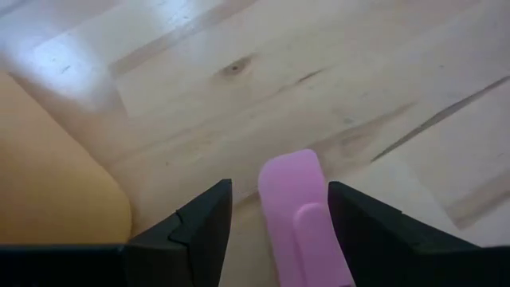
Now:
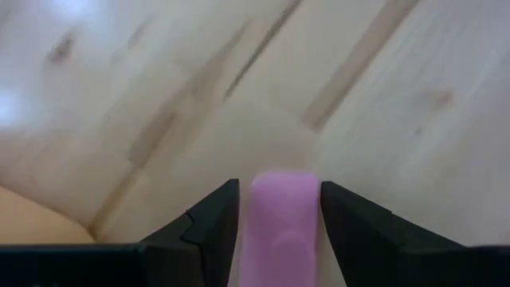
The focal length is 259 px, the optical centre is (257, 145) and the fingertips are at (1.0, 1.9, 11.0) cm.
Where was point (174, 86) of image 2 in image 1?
[327, 132]
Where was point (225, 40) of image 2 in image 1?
[387, 109]
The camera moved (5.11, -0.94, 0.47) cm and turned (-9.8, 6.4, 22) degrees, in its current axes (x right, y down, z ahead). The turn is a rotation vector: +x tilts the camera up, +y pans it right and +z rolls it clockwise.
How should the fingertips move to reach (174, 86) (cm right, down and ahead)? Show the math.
Same point in image 1: (327, 132)
Lens distortion: small
With the camera's turn undone = (327, 132) rotated by (9.8, -6.4, -22) degrees = (281, 68)
Parallax in x = 281 - 174 = 107 px
Pixels from centre = 281 - 257 = 24 px
Depth = (focal length * move right - pixels from centre * move ahead) / parallax = (259 * 5.11 - 24 * 0.47) / 107 = (1323.49 - 11.28) / 107 = 1312.21 / 107 = 12.3 cm
Right of the camera = (x - centre x) * depth / focal length = (174 - 257) * 12.3 / 259 = -3.9 cm
Down from the camera = (y - centre y) * depth / focal length = (86 - 145) * 12.3 / 259 = -2.8 cm
Offset = (right, down, depth) - fingertips = (-3.9, -2.8, 12.3) - (1.0, 1.9, 11.0) = (-4.9, -4.7, 1.3) cm
Would the fingertips close on that exact spot? no
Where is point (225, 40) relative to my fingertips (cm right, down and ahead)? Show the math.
Same point in image 1: (387, 109)
Lens distortion: small
With the camera's turn undone = (387, 109) rotated by (9.8, -6.4, -22) degrees = (328, 24)
Parallax in x = 328 - 225 = 103 px
Pixels from centre = 328 - 257 = 71 px
Depth = (focal length * move right - pixels from centre * move ahead) / parallax = (259 * 5.11 - 71 * 0.47) / 103 = (1323.49 - 33.37) / 103 = 1290.12 / 103 = 12.5 cm
Right of the camera = (x - centre x) * depth / focal length = (225 - 257) * 12.5 / 259 = -1.5 cm
Down from the camera = (y - centre y) * depth / focal length = (40 - 145) * 12.5 / 259 = -5.1 cm
Offset = (right, down, depth) - fingertips = (-1.5, -5.1, 12.5) - (1.0, 1.9, 11.0) = (-2.5, -7.0, 1.5) cm
Would the fingertips close on that exact spot? no
